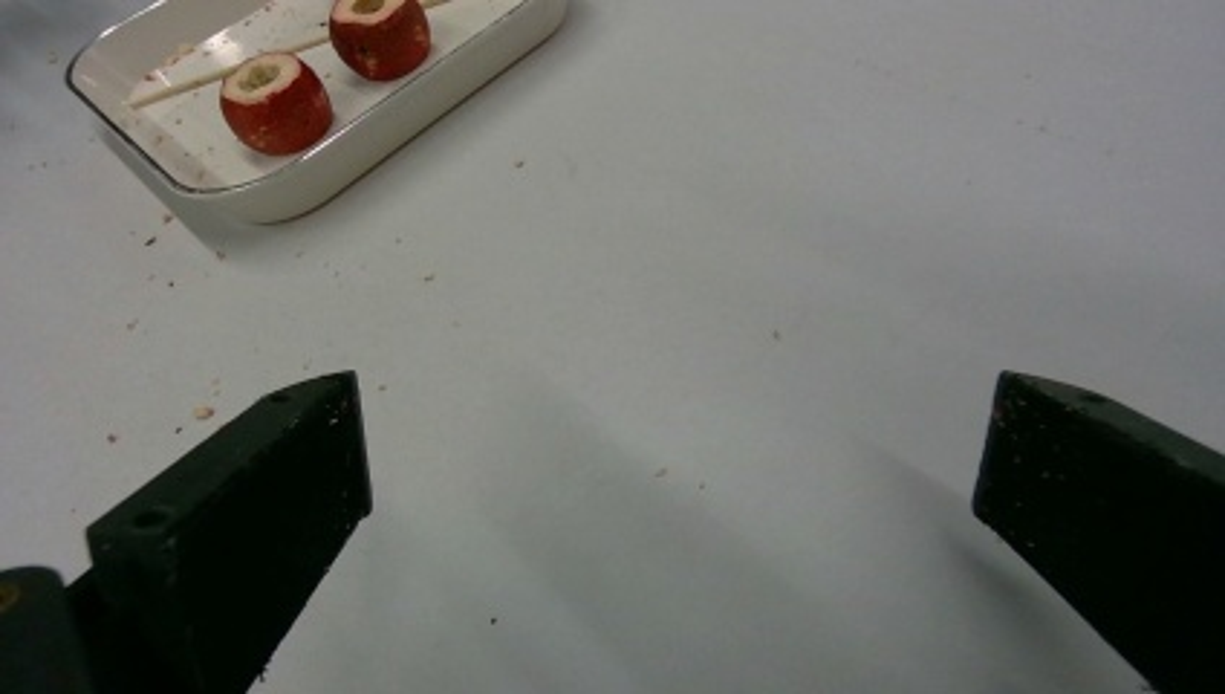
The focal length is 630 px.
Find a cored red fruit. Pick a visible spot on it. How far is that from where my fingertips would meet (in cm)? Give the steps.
Where the fingertips would meet: at (661, 382), depth ≈ 11.2 cm
Cored red fruit: at (273, 93), depth ≈ 18.3 cm
Forward = object depth − fingertip depth = 18.3 − 11.2 = 7.1 cm
Right of the fingertips ≈ -10.8 cm
Down from the fingertips ≈ -8.0 cm
Total distance = √(forward² + right² + down²) = √(7.1² + (-10.8)² + (-8.0)²) = 15.2 cm
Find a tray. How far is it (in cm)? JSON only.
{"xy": [189, 36], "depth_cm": 25.2}
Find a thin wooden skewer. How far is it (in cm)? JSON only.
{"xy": [313, 41], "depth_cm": 23.8}
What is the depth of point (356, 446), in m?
0.087
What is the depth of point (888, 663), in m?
0.095
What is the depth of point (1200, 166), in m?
0.137
